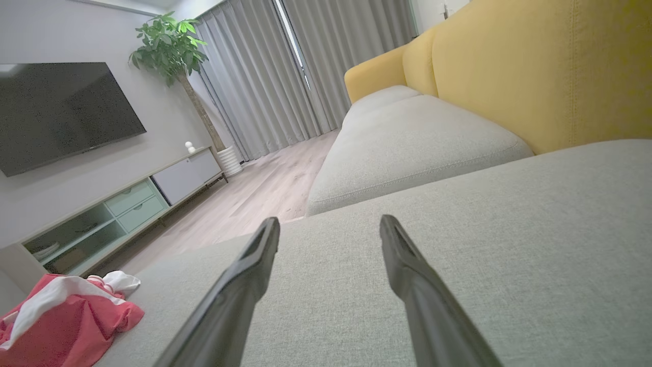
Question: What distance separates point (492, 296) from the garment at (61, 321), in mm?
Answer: 509 millimeters

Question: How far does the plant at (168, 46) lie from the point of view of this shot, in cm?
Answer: About 275.2 centimeters.

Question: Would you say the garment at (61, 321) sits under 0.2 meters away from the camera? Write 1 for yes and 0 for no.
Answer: 0

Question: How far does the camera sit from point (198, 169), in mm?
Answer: 2727 millimeters from the camera.

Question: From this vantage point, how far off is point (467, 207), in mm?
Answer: That's 324 millimeters.

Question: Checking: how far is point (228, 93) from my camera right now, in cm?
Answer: Its depth is about 372.5 centimeters.

